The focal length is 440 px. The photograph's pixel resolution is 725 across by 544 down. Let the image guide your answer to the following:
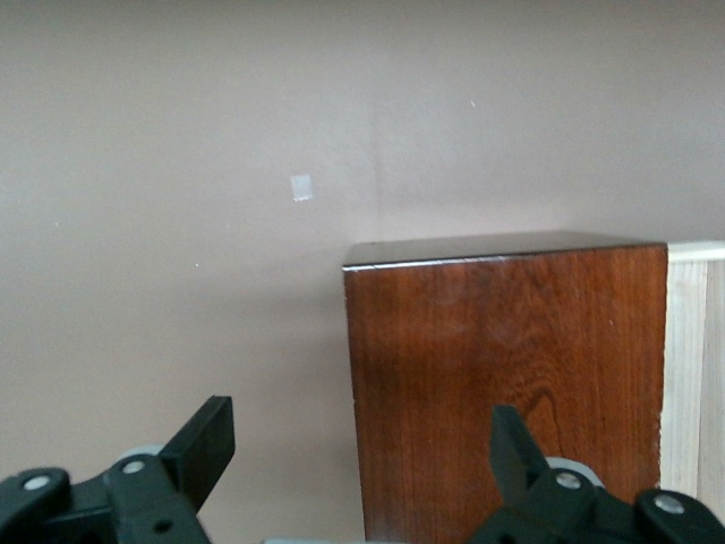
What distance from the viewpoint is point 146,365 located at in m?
0.581

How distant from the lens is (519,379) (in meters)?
0.357

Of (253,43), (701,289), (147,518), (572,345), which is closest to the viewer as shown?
(147,518)

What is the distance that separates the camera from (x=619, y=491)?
37.2 cm

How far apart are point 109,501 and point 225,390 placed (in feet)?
1.657

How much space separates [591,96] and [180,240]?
536mm

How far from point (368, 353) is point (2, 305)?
526 millimetres

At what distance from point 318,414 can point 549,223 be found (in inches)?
15.25

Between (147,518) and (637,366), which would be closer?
(147,518)

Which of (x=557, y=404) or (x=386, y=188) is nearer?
(x=557, y=404)

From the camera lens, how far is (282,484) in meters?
0.603

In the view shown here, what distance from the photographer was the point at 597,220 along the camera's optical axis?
1.785 ft

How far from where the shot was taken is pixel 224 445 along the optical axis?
0.145m

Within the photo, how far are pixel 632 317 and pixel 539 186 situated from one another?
24.0 cm

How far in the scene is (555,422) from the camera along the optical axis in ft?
1.188

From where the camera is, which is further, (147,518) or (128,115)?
(128,115)

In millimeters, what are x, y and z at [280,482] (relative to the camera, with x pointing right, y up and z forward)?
(-118, -283, 602)

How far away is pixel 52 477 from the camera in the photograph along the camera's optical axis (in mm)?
106

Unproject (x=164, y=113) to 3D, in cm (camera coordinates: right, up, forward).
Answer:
(-24.7, 20.0, 53.4)

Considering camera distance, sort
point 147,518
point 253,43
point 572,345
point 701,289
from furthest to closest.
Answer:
point 253,43 > point 701,289 > point 572,345 > point 147,518

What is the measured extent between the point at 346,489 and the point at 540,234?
0.428 meters

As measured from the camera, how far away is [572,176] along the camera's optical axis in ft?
1.763

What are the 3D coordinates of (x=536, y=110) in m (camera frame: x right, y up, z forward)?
(0.206, 0.201, 0.527)
